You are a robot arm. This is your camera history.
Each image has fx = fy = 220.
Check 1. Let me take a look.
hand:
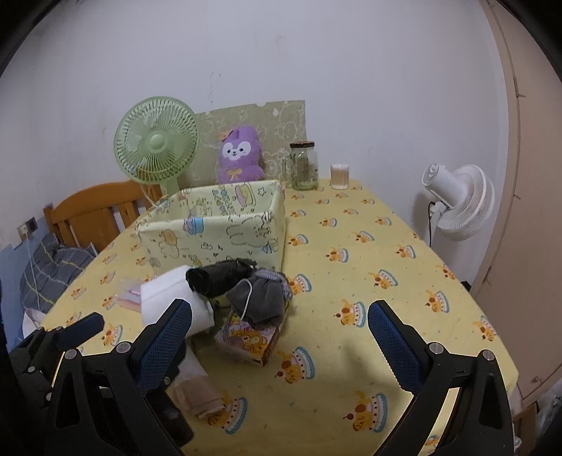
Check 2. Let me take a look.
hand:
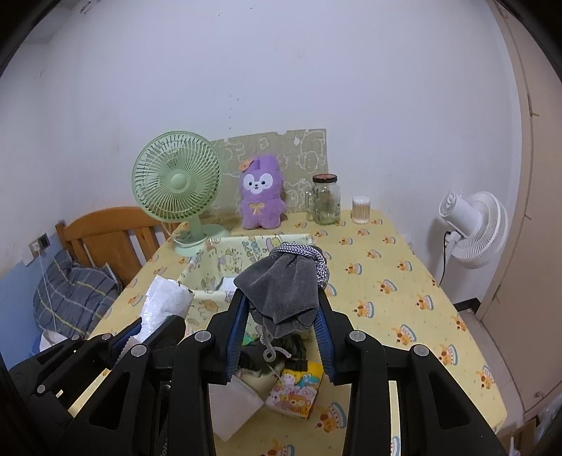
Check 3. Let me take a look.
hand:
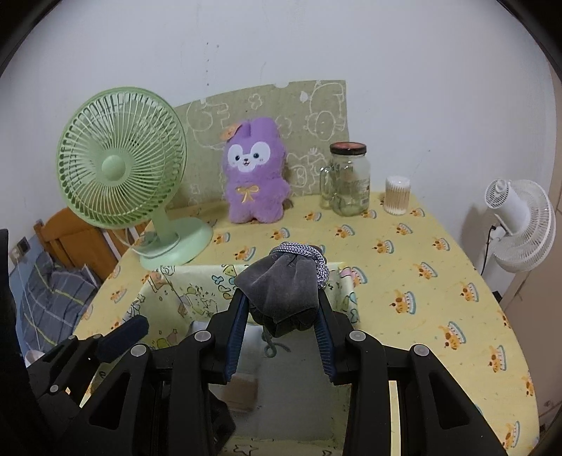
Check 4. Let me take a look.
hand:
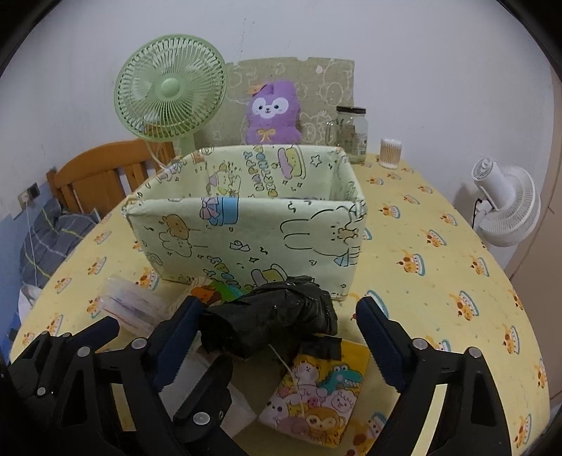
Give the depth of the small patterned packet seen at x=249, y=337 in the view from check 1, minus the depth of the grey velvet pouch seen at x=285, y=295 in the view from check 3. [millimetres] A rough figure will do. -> 73 mm
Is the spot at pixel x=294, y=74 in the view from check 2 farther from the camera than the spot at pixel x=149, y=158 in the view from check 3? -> yes
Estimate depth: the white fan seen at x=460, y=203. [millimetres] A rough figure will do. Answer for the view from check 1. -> roughly 522 mm
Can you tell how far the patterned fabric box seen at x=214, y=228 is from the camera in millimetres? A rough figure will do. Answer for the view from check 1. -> roughly 243 mm
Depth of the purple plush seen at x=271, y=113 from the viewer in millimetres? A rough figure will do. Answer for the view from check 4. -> roughly 448 mm
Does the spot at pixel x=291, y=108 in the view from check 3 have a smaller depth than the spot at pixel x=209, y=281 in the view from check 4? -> no
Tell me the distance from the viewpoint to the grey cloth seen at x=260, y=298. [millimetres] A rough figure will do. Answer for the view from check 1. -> roughly 185 mm
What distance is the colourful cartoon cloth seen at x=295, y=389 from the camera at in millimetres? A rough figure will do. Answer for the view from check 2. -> roughly 202 mm
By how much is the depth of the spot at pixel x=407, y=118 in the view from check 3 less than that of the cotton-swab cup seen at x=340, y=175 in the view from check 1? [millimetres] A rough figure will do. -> 202 mm
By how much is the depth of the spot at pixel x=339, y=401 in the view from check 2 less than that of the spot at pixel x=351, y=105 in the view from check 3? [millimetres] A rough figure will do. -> 195 mm
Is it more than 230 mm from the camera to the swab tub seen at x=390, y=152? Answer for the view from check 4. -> yes
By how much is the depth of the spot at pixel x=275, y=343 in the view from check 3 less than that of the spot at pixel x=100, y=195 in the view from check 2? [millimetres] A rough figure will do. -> 507 mm
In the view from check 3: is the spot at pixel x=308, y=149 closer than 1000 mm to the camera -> yes
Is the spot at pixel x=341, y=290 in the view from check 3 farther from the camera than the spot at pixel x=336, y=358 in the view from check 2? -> yes
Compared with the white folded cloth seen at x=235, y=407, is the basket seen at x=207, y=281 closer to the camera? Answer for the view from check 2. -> no
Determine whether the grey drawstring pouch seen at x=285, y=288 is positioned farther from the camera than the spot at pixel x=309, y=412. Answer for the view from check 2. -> no
